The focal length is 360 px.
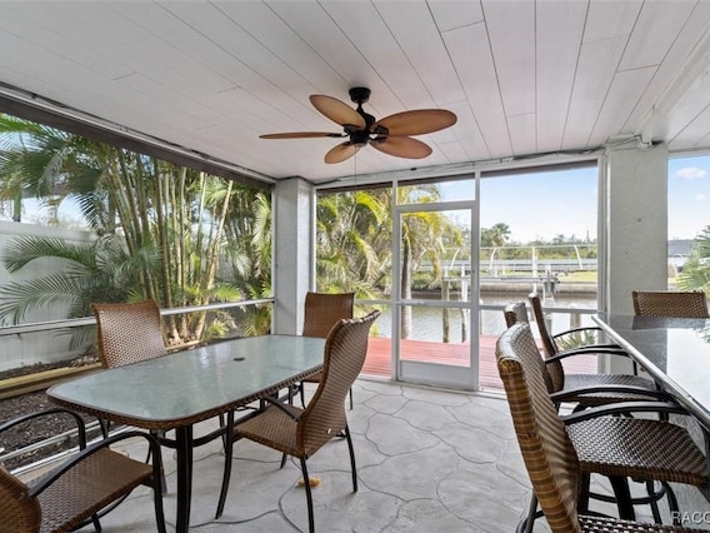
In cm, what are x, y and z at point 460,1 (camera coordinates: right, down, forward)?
(44, -109, 149)

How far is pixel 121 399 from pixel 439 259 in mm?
3200

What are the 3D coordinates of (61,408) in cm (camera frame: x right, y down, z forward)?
(-127, 61, 160)

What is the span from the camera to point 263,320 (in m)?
4.55

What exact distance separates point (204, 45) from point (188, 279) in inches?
94.8

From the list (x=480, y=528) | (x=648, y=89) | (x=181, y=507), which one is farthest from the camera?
(x=648, y=89)

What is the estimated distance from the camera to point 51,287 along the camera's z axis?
2.64 metres

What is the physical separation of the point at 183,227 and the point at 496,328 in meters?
3.38

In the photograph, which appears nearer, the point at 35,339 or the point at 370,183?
the point at 35,339

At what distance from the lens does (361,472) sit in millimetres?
2274

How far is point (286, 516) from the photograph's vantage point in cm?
188

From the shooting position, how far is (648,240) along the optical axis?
2.95 meters

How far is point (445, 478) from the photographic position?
2181 mm

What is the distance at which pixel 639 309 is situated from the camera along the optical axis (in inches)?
89.3

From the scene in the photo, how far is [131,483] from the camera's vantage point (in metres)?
1.46

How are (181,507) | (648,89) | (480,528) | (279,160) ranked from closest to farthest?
1. (181,507)
2. (480,528)
3. (648,89)
4. (279,160)

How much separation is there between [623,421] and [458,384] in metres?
2.61

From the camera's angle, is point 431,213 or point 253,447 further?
point 431,213

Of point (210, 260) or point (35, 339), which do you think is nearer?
point (35, 339)

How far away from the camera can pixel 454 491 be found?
6.74 ft

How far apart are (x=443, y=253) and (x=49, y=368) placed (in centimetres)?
355

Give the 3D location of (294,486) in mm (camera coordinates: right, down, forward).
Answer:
(-354, 1289, 2139)

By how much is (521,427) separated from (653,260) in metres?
3.17
